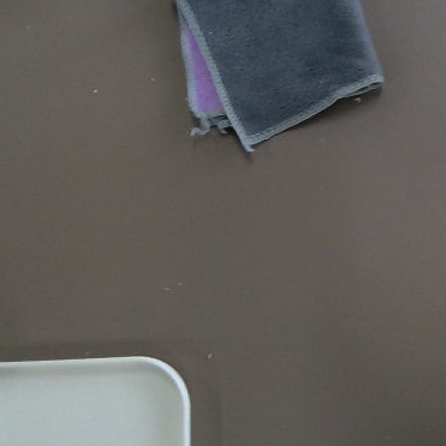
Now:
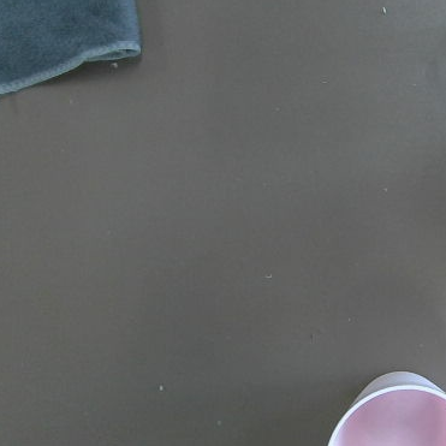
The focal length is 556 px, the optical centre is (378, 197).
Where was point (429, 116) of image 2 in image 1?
out of view
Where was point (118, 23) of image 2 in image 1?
[364, 58]
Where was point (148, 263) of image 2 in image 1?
[425, 283]
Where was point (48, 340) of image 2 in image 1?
[343, 369]
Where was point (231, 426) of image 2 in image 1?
out of view
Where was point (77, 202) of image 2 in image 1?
[346, 234]
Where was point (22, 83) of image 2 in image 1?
[274, 129]
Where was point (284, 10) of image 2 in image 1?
out of view
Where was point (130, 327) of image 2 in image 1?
[419, 347]
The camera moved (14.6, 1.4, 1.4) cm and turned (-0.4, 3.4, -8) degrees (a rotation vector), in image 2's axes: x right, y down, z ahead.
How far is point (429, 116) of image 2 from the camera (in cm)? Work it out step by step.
Same point in image 1: out of view, so can't triangulate
Depth by eye ≈ 36.0 cm
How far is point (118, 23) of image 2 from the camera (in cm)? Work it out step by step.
Same point in image 1: (364, 58)
Lens distortion: small
Without the rotation = (364, 58) rotated by (0.4, -3.4, 8) degrees = (351, 51)
Parallax in x = 351 − 118 = 233 px
Pixels from centre = 351 − 378 = -27 px
Depth = (focal length × move right − pixels from centre × move ahead) ÷ parallax = (556 × 14.6 − (-27) × 1.4) ÷ 233 = (8117.6 − (-37.8)) ÷ 233 = 8155.4 ÷ 233 = 35.0 cm
